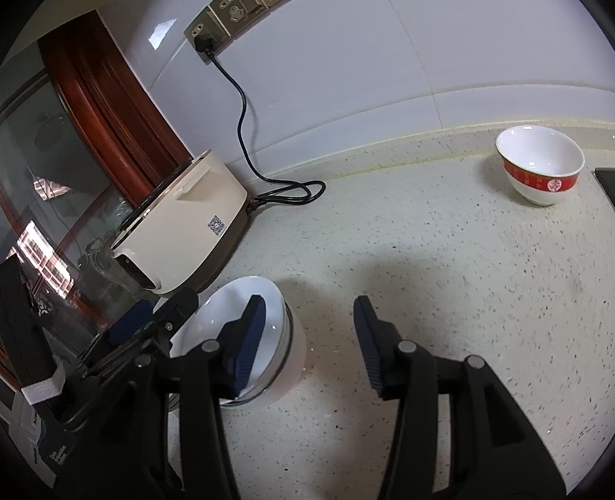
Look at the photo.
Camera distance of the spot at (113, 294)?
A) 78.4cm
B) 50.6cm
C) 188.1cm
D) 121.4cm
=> B)
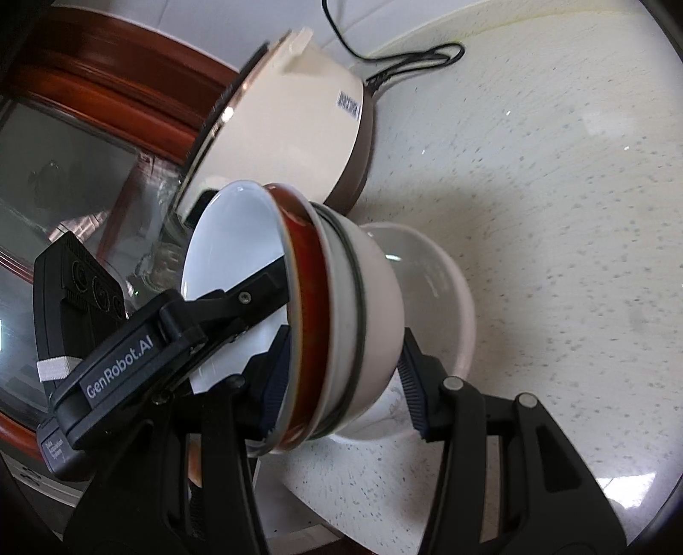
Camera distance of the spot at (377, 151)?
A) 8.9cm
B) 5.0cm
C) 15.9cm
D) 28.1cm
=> D)
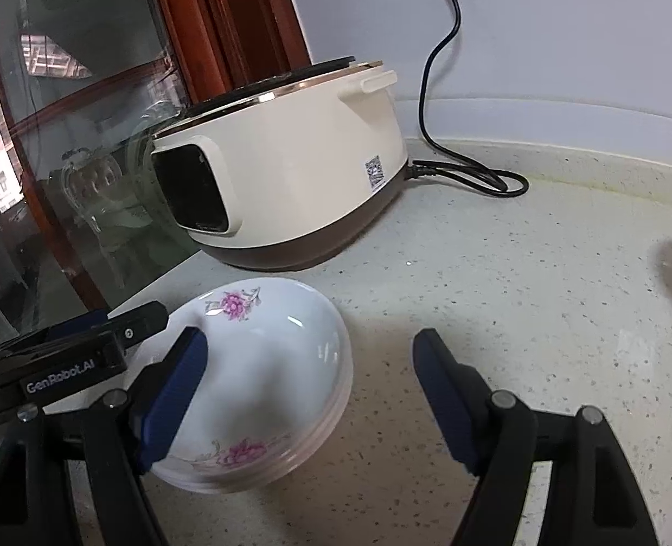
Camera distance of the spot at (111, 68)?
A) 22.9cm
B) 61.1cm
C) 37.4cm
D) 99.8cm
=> C)
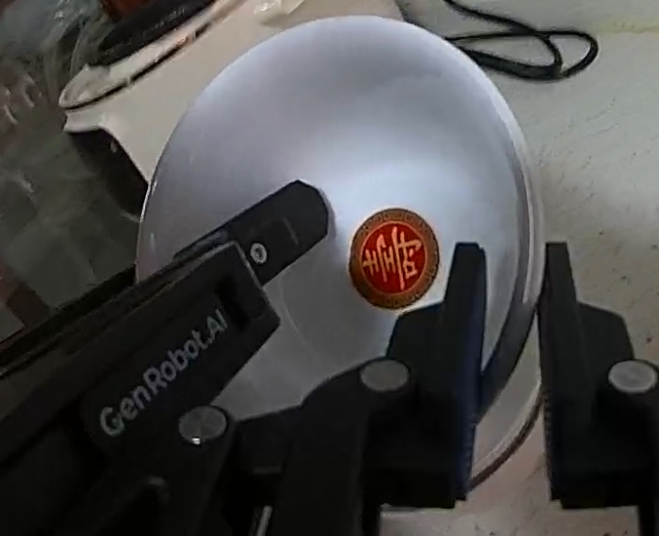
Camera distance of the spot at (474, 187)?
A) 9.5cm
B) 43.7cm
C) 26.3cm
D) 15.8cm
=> D)
